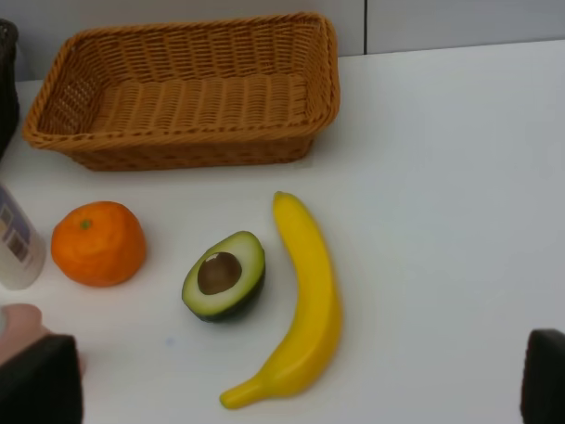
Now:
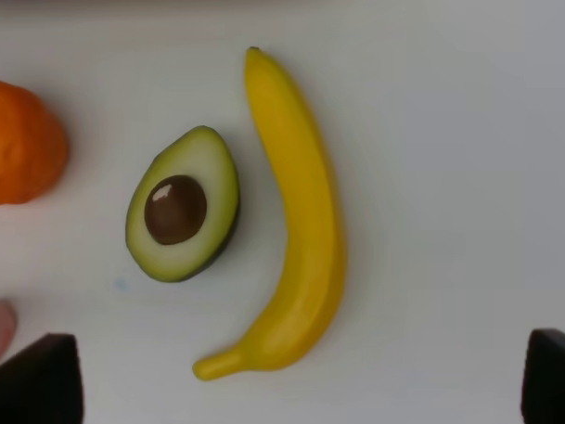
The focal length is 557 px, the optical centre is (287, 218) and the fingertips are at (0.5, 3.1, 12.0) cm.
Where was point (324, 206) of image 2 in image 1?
[325, 267]
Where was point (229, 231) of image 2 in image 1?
[256, 288]
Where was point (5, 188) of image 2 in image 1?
[103, 260]
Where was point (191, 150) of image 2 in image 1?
[233, 242]
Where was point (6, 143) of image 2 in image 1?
[112, 231]
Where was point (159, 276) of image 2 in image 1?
[202, 313]
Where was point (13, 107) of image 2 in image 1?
[121, 211]
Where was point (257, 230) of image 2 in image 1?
[276, 305]
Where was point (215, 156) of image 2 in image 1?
[250, 245]
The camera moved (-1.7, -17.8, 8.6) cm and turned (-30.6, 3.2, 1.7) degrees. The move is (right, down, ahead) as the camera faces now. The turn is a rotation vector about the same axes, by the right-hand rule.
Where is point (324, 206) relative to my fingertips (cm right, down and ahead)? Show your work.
Match in image 1: (325, 267)
Lens distortion: small
Without the rotation = (325, 267) rotated by (30.6, -3.2, -1.7) degrees = (292, -49)
Disparity in y = -49 - 206 = -255 px
Pixels from centre = -49 - 218 = -267 px
Depth = (focal length * move down - pixels from centre * move ahead) / disparity = (557 * (-17.8) - (-267) * 8.6) / (-255) = (-9914.6 - (-2296.2)) / (-255) = -7618.4 / (-255) = 29.9 cm
Right of the camera = (x - centre x) * depth / focal length = (324 - 287) * 29.9 / 557 = 2.0 cm
Down from the camera = (y - centre y) * depth / focal length = (206 - 218) * 29.9 / 557 = -0.6 cm
Offset = (right, down, depth) - fingertips = (2.0, -0.6, 29.9) - (0.5, 3.1, 12.0) = (1.5, -3.7, 17.9) cm
Between the fingers? no
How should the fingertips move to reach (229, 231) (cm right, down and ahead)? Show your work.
Match in image 1: (256, 288)
Lens distortion: small
Without the rotation = (256, 288) rotated by (30.6, -3.2, -1.7) degrees = (218, -22)
Disparity in y = -22 - 231 = -253 px
Pixels from centre = -22 - 218 = -240 px
Depth = (focal length * move down - pixels from centre * move ahead) / disparity = (557 * (-17.8) - (-240) * 8.6) / (-253) = (-9914.6 - (-2064)) / (-253) = -7850.6 / (-253) = 31.0 cm
Right of the camera = (x - centre x) * depth / focal length = (229 - 287) * 31.0 / 557 = -3.2 cm
Down from the camera = (y - centre y) * depth / focal length = (231 - 218) * 31.0 / 557 = 0.7 cm
Offset = (right, down, depth) - fingertips = (-3.2, 0.7, 31.0) - (0.5, 3.1, 12.0) = (-3.7, -2.4, 19.0) cm
Between the fingers? no
